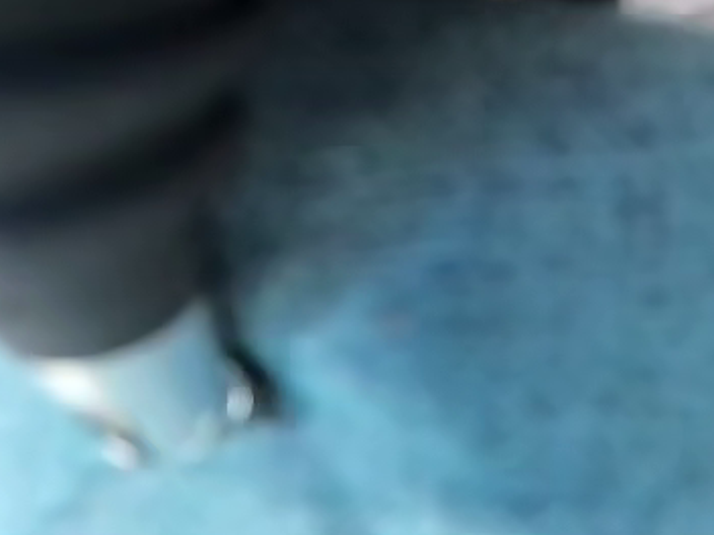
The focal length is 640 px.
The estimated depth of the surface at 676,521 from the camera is 5 inches.
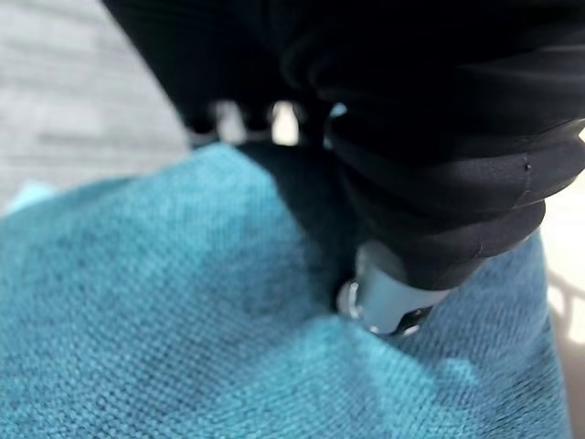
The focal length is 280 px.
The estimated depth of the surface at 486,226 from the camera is 3 inches.
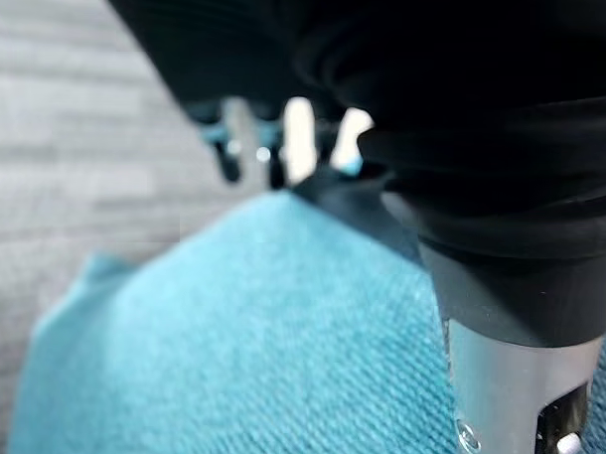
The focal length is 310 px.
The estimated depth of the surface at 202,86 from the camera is 5 inches.
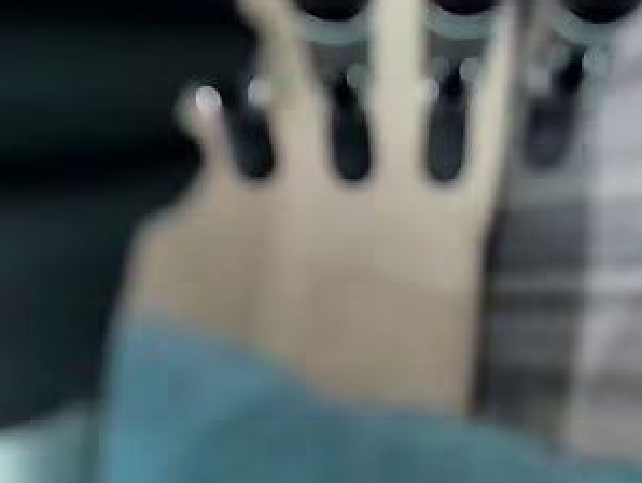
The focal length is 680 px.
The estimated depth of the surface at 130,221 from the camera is 3 inches.
